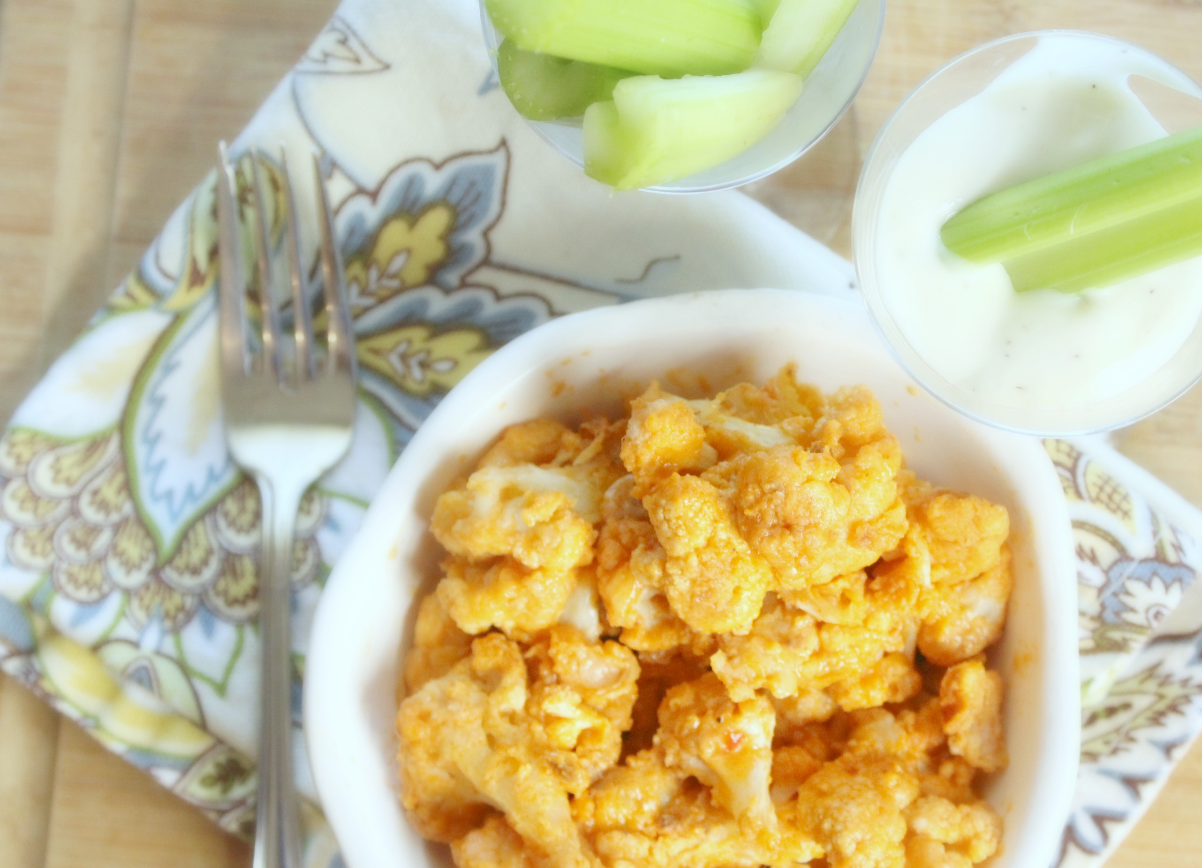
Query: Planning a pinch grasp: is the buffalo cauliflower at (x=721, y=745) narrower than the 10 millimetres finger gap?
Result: nope
